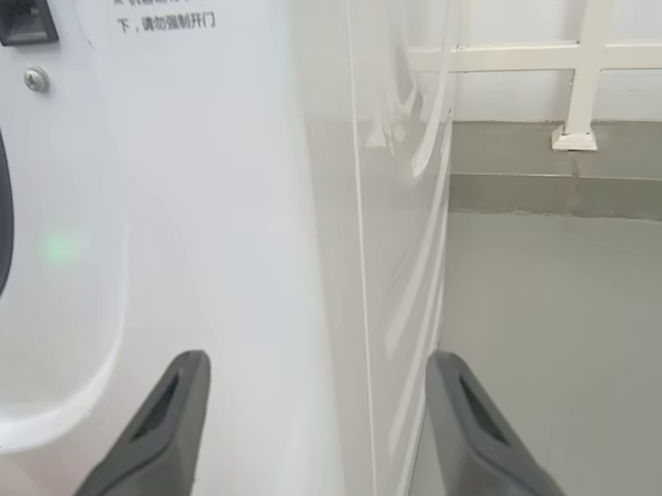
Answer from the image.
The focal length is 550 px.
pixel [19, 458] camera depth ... 0.303 m
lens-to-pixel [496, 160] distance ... 0.961 m
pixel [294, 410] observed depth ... 0.212 m
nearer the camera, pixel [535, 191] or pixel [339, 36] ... pixel [339, 36]
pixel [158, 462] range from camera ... 0.074 m
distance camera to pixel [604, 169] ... 0.927 m
